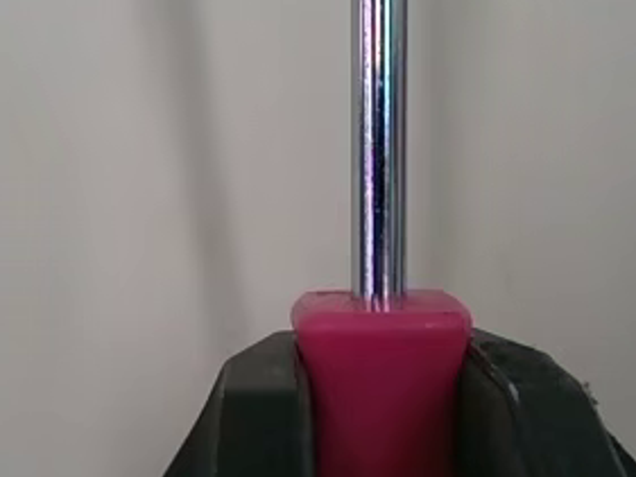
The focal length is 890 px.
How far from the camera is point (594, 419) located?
73 mm

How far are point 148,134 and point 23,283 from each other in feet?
0.099

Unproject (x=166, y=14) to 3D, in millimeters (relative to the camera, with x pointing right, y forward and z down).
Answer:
(-25, 148, -37)

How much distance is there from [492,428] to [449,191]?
67mm

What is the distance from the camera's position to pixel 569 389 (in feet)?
0.250

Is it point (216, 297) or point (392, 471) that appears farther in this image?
point (216, 297)

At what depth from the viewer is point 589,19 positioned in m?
0.147

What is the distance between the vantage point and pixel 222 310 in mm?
134

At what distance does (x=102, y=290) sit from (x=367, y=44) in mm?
65

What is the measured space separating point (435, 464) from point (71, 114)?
0.087 metres

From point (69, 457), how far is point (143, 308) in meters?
0.024

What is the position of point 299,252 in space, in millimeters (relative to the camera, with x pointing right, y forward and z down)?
(-3, 137, 2)

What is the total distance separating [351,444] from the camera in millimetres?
86

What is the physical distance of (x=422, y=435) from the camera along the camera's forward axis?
8.6cm

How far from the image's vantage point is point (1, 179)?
5.51 inches

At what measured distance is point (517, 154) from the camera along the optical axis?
0.141 metres

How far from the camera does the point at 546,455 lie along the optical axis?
0.069m

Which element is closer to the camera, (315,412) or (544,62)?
(315,412)

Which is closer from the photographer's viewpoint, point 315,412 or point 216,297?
point 315,412

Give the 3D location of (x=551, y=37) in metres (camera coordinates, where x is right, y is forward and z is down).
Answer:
(0.038, 0.146, -0.032)

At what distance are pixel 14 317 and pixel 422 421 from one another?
0.240 feet
